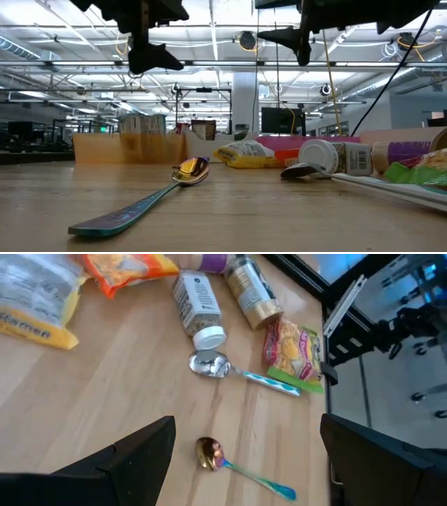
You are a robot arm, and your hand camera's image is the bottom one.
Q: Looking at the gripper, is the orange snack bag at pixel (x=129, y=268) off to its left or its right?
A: left
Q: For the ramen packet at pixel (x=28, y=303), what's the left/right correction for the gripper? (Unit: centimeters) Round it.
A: left 18 centimeters
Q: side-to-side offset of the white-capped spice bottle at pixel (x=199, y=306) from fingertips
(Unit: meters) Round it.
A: left 0.04 meters
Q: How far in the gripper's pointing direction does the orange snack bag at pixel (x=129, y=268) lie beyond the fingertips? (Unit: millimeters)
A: 200 millimeters
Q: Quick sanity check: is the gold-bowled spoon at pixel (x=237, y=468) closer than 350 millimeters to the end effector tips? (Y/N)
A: Y
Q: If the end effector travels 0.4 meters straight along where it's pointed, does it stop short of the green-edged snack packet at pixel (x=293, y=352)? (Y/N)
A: N
